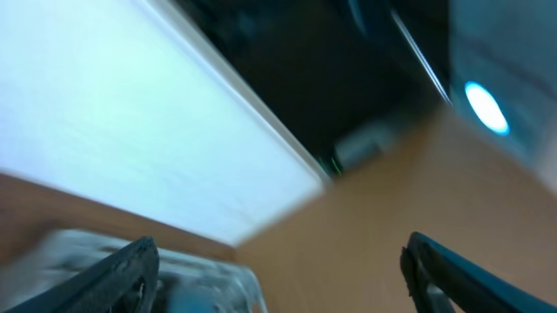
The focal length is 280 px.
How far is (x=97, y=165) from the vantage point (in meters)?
0.507

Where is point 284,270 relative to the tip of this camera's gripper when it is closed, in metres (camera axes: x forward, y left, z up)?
(0.700, -0.024, -0.292)

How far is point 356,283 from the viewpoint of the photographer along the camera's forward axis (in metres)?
0.686

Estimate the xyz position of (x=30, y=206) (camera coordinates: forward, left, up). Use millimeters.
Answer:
(457, 400, -84)

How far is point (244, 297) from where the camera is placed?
2.295 ft

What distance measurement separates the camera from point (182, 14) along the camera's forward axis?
404 mm

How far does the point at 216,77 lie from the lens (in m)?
0.476

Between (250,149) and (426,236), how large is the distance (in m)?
0.458

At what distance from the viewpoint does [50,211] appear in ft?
1.575

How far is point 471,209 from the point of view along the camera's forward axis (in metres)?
0.636

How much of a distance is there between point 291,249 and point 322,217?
129 millimetres

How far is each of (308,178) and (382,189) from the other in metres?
0.202

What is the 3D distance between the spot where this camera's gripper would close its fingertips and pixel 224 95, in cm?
44.2

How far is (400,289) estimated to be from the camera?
24.92 inches

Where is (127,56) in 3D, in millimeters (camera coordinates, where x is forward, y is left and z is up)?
(396, 210, 140)

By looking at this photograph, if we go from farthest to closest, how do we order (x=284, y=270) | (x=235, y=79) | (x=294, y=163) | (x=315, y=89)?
(x=315, y=89), (x=284, y=270), (x=294, y=163), (x=235, y=79)

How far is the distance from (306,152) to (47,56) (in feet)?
1.810

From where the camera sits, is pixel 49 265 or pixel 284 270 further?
pixel 284 270

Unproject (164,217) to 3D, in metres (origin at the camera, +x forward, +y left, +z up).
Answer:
(0.687, 0.273, -0.153)

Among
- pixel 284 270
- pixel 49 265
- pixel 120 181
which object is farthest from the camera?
pixel 284 270

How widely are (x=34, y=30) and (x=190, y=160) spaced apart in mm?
316

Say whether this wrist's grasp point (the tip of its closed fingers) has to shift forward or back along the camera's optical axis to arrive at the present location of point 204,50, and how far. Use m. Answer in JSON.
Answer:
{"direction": "forward", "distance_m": 0.350}

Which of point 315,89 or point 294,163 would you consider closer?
point 294,163

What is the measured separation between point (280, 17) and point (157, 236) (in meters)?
0.617

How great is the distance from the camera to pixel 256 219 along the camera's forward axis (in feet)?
2.816

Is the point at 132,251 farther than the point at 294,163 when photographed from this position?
No

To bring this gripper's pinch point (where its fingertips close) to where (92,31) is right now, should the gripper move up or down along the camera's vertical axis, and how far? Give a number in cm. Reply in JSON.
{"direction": "up", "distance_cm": 19.3}
